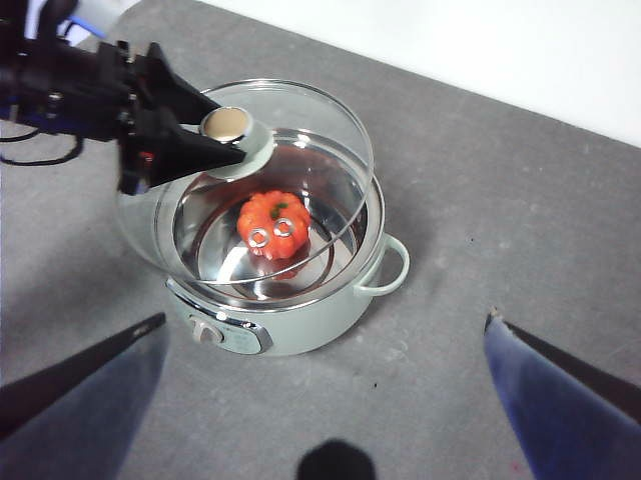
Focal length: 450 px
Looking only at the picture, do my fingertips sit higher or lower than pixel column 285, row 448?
higher
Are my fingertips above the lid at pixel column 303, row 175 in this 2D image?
no
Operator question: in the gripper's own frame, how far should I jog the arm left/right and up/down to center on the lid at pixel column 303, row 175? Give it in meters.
0.028 to the left; 0.049 down
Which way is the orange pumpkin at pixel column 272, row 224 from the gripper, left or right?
left
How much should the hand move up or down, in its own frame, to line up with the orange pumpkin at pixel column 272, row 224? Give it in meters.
0.089 down
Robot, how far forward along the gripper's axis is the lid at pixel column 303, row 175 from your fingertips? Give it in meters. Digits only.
0.403
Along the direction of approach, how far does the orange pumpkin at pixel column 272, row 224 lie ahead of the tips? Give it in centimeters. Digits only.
34.2
